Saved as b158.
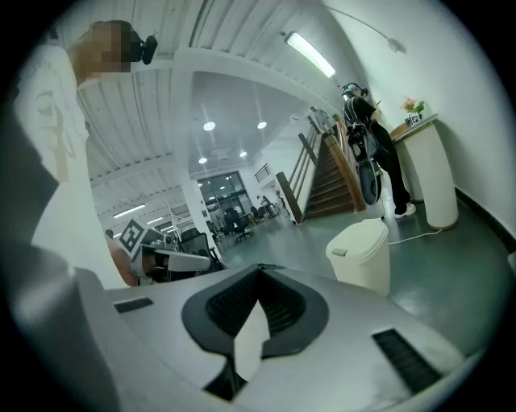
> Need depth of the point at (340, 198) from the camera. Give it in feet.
7.5 feet
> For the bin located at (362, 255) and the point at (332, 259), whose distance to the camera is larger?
the point at (332, 259)
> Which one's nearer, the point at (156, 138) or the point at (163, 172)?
the point at (156, 138)
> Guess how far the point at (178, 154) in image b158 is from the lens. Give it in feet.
7.1 feet
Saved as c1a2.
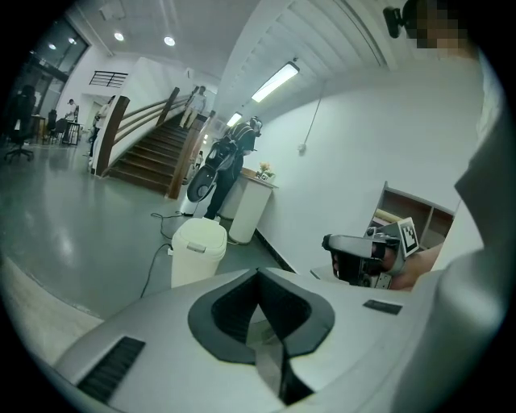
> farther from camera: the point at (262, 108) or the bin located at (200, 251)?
the point at (262, 108)
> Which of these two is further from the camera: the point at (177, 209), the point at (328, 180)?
the point at (177, 209)
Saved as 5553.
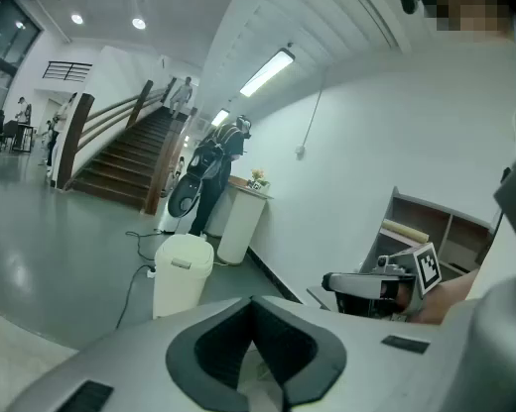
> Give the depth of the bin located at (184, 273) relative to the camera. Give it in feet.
1.5 feet
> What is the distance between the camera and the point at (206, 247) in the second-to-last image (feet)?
1.4 feet
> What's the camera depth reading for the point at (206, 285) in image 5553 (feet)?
3.3 feet
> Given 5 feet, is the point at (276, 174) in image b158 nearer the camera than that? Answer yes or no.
no
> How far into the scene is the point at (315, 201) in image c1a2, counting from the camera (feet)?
3.7 feet
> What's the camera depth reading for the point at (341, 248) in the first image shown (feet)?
1.4 feet
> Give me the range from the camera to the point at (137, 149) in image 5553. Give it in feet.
8.2 feet
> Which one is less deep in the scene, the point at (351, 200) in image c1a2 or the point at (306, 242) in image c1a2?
the point at (351, 200) in image c1a2
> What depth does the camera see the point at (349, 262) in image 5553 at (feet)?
2.8 feet
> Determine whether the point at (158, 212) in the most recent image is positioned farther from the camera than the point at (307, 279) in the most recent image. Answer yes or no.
yes
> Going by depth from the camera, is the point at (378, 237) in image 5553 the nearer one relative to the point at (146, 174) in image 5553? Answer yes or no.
yes
